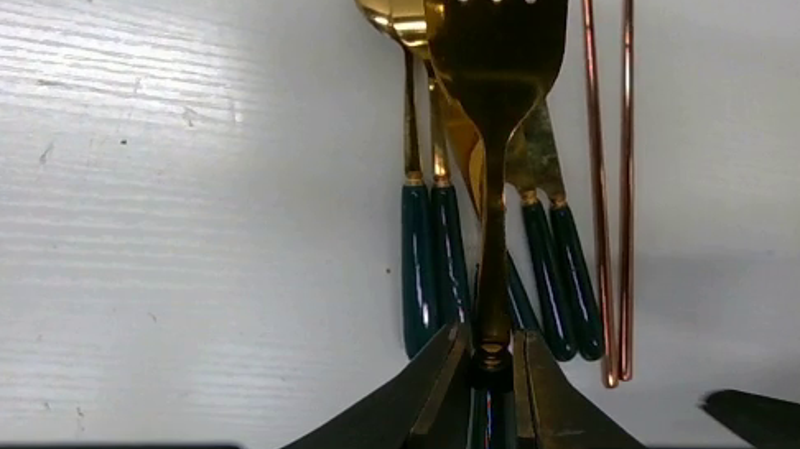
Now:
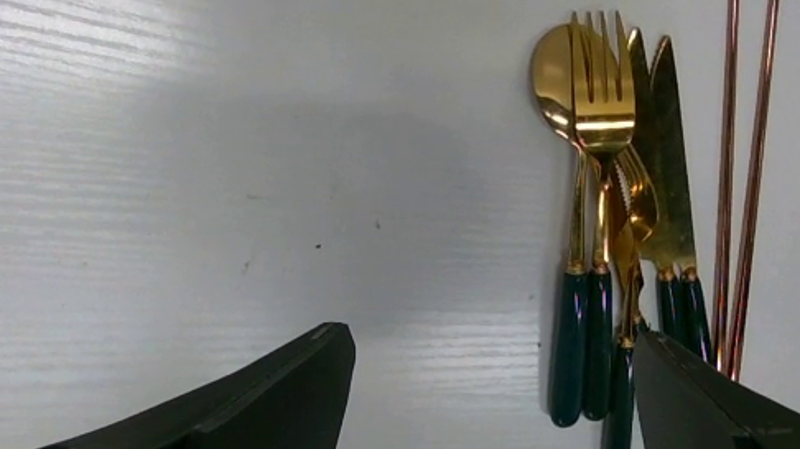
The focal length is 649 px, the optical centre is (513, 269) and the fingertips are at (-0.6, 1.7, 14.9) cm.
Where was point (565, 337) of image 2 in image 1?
[407, 258]
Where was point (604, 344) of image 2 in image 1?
[454, 269]
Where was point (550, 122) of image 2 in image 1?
[374, 23]
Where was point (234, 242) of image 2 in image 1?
[28, 128]
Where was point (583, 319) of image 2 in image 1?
[425, 238]
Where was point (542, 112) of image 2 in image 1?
[366, 13]
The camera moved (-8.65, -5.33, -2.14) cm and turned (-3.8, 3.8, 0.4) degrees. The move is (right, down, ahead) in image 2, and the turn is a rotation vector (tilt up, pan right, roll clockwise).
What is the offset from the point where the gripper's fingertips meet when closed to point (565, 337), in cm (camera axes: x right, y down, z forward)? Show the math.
Match in image 1: (407, 258)
Lens distortion: small
Corrected for the turn = (407, 258) rotated by (3.8, -3.8, -0.4) degrees = (362, 215)
Shift in x = 362 - 565 = -203 px
Pixels from centre = 362 - 513 = -151 px
Depth = (focal length · move right - pixels from centre · move ahead) / shift = (649 · (-8.65) - (-151) · (-2.14)) / (-203) = (-5613.85 - 323.14) / (-203) = -5936.99 / (-203) = 29.2 cm
Right of the camera = (x - centre x) · depth / focal length = (565 - 513) · 29.2 / 649 = 2.3 cm
Down from the camera = (y - centre y) · depth / focal length = (337 - 269) · 29.2 / 649 = 3.1 cm
From the fingertips = (right, down, depth) - fingertips = (2.3, 3.1, 29.2) - (-0.6, 1.7, 14.9) = (2.9, 1.4, 14.3) cm
Is that point where the fingertips would close? no
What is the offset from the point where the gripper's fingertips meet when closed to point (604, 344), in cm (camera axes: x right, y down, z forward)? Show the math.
Match in image 1: (454, 269)
Lens distortion: small
Corrected for the turn = (454, 269) rotated by (3.8, -3.8, -0.4) degrees = (410, 226)
Shift in x = 410 - 604 = -194 px
Pixels from centre = 410 - 513 = -103 px
Depth = (focal length · move right - pixels from centre · move ahead) / shift = (649 · (-8.65) - (-103) · (-2.14)) / (-194) = (-5613.85 - 220.42) / (-194) = -5834.27 / (-194) = 30.1 cm
Right of the camera = (x - centre x) · depth / focal length = (604 - 513) · 30.1 / 649 = 4.2 cm
Down from the camera = (y - centre y) · depth / focal length = (344 - 269) · 30.1 / 649 = 3.5 cm
From the fingertips = (right, down, depth) - fingertips = (4.2, 3.5, 30.1) - (-0.6, 1.7, 14.9) = (4.8, 1.8, 15.2) cm
Is that point where the fingertips would close? no
